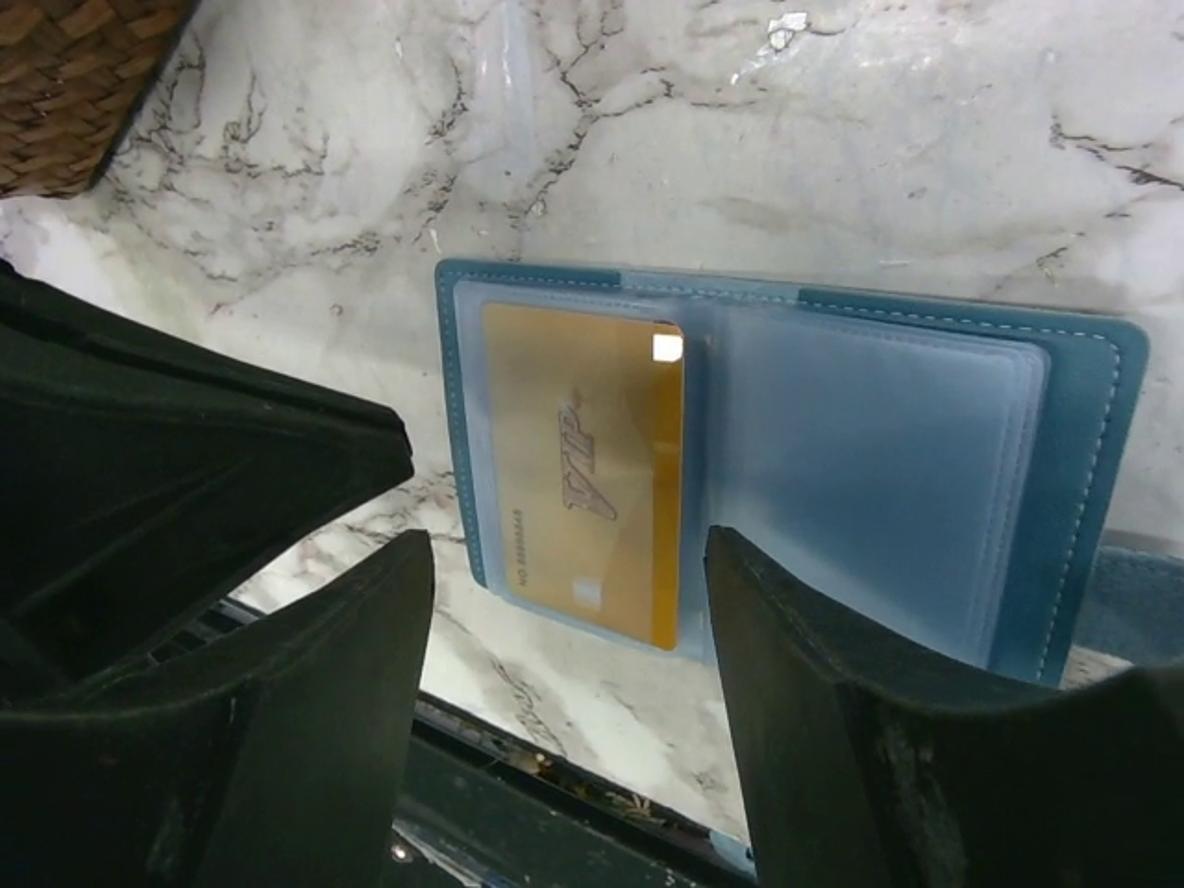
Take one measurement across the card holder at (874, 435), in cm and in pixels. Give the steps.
Real size ≈ 15.6 cm
Opposite edges: (453, 449), (1106, 499)
Size in pixels = sqrt((1106 - 453)^2 + (499 - 449)^2) = 655 px
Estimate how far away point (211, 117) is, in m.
0.226
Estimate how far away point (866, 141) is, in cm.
13.2
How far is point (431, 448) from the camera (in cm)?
22.8
